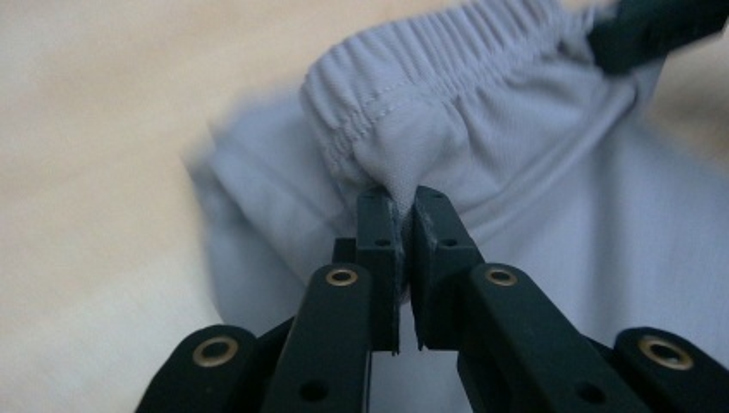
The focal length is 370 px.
Pixel x=248, y=24 has a depth from the camera of 21.2 cm.
Pixel x=239, y=281 has a depth from the camera of 12.1 cm.
Pixel x=83, y=205 has a depth from the camera of 15.3 cm.
Pixel x=207, y=286 has a depth from the camera of 13.8 cm.
Pixel x=286, y=281 has a depth from the camera of 12.0 cm.
Pixel x=145, y=148 has a depth from the camera of 16.7 cm.
